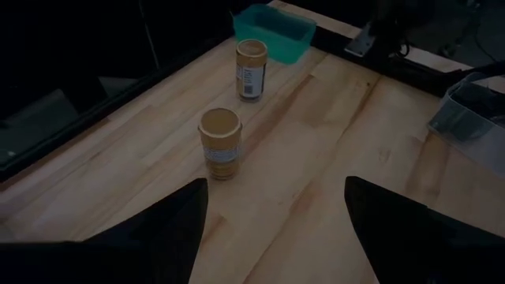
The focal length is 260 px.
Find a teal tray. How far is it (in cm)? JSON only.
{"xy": [265, 24], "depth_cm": 72.2}
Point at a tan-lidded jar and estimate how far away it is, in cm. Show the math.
Pixel: (251, 48)
Opposite edges: (251, 39), (251, 101)
Apparent size = 101 - 39 = 62 px
True size ~ 11.8 cm
Distance from the camera = focal length * true size / apparent size = 260 * 11.8 / 62 = 49.5 cm
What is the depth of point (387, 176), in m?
0.44
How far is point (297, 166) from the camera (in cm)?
44.5
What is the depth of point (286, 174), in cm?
43.3
